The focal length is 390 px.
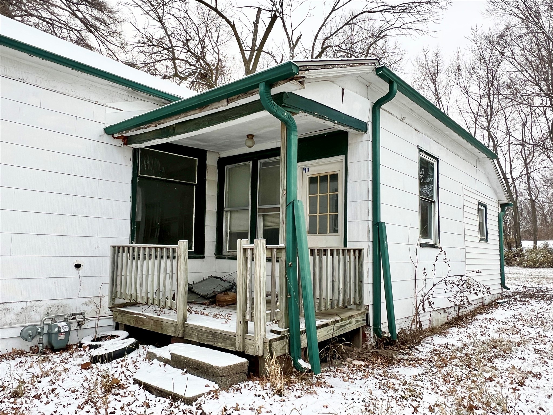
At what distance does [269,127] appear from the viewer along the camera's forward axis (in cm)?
516

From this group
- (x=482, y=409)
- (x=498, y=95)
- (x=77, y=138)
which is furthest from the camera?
(x=498, y=95)

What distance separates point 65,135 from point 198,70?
1063 cm

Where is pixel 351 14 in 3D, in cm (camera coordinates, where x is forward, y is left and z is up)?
(1584, -302, 774)

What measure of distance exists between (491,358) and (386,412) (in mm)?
2385

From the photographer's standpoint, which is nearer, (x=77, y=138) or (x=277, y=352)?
(x=277, y=352)

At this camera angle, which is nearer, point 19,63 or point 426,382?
point 426,382

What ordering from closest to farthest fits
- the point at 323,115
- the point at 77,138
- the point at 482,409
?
the point at 482,409 → the point at 323,115 → the point at 77,138

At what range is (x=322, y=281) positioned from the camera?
4156mm

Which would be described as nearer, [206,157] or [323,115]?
[323,115]

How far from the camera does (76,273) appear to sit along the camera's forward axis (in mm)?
4949

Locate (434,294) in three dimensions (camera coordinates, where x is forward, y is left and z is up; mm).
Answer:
(6434, -2588, -1414)

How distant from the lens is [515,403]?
10.9 ft

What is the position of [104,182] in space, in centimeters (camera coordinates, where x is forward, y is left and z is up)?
(527, 231, 33)

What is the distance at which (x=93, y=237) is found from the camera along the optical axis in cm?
513

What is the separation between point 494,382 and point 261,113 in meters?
3.53

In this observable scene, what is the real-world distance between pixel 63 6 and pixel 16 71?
837 cm

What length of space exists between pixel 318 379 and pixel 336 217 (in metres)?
2.19

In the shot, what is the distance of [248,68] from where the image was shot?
15641mm

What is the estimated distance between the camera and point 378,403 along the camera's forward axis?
3.19 m

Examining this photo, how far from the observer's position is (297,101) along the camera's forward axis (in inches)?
152

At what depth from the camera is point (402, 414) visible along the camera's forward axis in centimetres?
301

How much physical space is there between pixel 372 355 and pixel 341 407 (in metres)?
1.59
